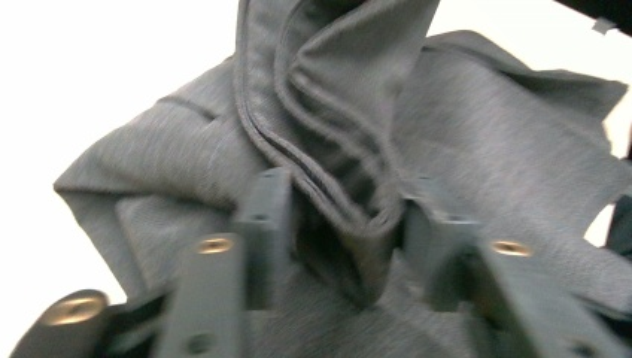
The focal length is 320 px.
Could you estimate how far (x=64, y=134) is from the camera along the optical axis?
18.1 cm

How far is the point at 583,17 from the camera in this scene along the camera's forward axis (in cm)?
40.5

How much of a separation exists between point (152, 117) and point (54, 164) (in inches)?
2.66

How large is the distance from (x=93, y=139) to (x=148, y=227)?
88mm

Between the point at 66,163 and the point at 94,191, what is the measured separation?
47 millimetres

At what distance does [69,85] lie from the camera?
202mm

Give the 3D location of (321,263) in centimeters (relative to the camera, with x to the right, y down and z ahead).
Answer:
(0.2, 3.5, 13.3)

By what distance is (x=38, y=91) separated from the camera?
19.4 cm

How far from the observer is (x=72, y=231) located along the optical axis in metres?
0.148

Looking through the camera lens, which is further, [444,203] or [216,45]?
[216,45]

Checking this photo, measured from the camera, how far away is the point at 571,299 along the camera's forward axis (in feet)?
0.190

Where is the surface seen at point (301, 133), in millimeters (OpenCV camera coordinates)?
(-7, -22, 153)

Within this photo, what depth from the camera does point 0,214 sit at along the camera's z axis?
0.148 m

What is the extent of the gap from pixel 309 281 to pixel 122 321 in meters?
0.084

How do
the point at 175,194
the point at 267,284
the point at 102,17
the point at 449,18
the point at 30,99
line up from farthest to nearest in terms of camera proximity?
the point at 449,18 > the point at 102,17 > the point at 30,99 > the point at 175,194 > the point at 267,284

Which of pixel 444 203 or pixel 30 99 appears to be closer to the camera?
pixel 444 203

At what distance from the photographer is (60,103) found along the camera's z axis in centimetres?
19.3

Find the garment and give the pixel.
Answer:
[485, 149]
